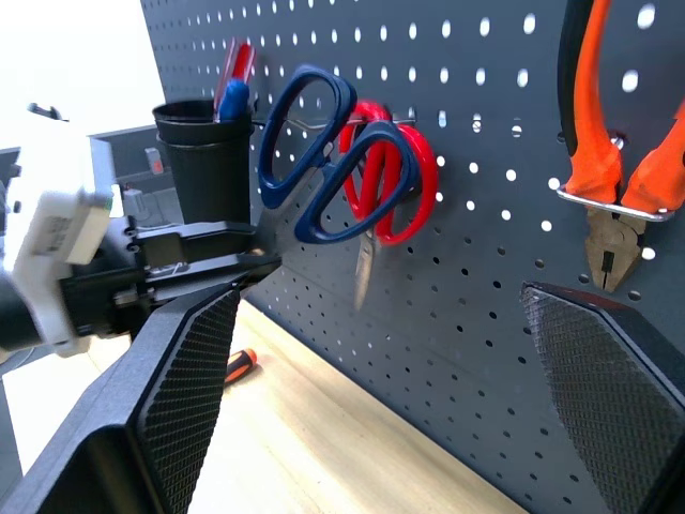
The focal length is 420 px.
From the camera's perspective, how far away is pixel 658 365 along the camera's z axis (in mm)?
66

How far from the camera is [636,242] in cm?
17.9

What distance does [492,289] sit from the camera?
253 mm

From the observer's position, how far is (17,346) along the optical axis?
18.5 centimetres

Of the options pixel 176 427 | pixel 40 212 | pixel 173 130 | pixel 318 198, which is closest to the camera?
pixel 176 427

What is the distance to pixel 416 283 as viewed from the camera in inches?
11.89

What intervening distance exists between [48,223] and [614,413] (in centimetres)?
16.9

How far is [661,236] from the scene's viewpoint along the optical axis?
17.7 centimetres

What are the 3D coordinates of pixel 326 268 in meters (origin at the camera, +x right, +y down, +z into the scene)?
(-0.009, 0.011, 0.395)

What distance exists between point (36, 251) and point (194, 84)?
0.358 meters

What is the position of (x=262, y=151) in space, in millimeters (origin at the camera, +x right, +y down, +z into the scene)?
(-40, -56, 226)

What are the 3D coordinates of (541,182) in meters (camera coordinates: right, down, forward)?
(0.100, -0.036, 0.205)

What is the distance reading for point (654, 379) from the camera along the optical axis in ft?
0.211

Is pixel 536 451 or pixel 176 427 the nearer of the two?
pixel 176 427

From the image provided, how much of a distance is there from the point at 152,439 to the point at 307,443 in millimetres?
344

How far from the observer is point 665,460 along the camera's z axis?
0.062 m

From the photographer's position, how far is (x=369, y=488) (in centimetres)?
33.4

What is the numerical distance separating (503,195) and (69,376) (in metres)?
0.496

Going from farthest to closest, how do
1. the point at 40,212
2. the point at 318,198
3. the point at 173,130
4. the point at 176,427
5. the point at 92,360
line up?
the point at 92,360
the point at 173,130
the point at 318,198
the point at 40,212
the point at 176,427

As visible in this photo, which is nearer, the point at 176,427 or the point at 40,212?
the point at 176,427

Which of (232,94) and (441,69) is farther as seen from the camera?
(232,94)

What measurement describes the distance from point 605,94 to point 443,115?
0.082 meters

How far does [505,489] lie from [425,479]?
6.0 cm
